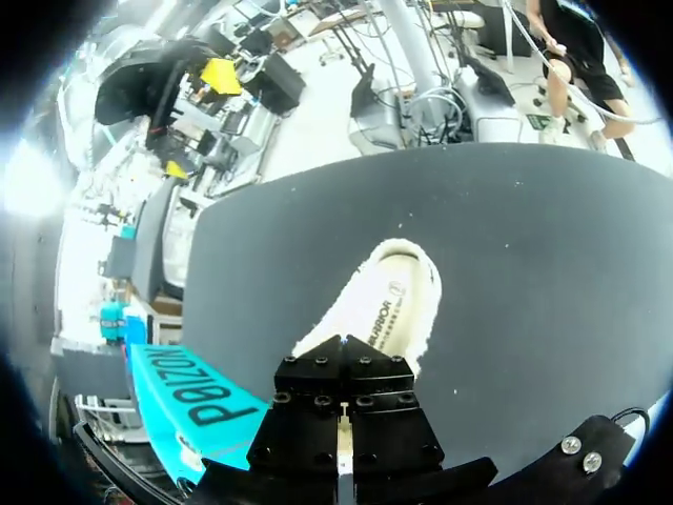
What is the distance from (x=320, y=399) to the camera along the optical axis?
0.067 metres

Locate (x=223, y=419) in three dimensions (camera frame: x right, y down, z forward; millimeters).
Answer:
(-151, 203, 196)

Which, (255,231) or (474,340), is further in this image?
(255,231)

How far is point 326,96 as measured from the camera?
5.034 ft

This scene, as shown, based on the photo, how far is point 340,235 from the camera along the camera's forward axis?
0.274 meters

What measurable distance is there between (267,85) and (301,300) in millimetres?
2008

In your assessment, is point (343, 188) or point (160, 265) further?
point (160, 265)

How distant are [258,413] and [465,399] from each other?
261 millimetres

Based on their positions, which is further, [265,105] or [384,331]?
[265,105]

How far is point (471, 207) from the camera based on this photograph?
20.4 cm

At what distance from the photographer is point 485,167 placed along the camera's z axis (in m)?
0.202

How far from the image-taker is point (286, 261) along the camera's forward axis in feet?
1.008

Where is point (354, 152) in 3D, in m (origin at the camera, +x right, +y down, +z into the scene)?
(0.074, -0.639, 1.232)

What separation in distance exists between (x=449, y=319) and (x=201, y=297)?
1.548 ft

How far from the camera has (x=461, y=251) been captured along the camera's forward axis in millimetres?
202

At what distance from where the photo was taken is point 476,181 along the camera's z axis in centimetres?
20.5

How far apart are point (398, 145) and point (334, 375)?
3.415 feet

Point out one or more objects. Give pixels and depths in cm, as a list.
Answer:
- shoe [379, 309]: 18.5 cm
